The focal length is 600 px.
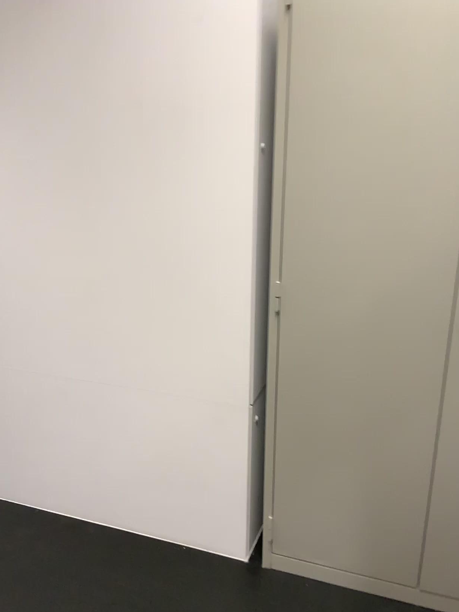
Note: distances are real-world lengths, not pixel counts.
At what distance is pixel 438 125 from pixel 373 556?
1301mm

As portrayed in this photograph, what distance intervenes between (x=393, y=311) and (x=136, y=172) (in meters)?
0.85

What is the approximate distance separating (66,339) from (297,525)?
3.27 feet

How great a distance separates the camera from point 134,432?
207 cm

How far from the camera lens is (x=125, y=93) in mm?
1742

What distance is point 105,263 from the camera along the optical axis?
1922mm

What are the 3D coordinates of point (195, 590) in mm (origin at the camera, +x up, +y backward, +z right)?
(-913, -1902, -107)

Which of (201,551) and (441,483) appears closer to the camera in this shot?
(441,483)

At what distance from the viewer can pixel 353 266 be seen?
5.41 ft

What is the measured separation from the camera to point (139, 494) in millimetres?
2140

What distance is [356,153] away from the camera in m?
1.56

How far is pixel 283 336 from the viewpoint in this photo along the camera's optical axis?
5.82 ft

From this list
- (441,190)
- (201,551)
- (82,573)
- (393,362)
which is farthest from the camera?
(201,551)

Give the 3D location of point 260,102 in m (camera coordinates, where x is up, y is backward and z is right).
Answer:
(0.55, -1.62, 0.08)

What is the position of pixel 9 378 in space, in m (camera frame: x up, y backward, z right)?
(-0.27, -2.20, -0.81)

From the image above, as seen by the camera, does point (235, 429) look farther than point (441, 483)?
Yes

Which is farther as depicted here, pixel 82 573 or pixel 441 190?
pixel 82 573

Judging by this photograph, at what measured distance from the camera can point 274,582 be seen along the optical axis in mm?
1939

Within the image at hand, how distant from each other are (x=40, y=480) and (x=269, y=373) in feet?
3.52

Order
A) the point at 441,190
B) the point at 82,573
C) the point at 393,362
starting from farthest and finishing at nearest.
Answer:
the point at 82,573, the point at 393,362, the point at 441,190

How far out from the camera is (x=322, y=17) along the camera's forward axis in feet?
4.93

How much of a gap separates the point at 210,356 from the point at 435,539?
0.88 meters

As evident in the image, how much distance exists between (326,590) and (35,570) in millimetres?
959
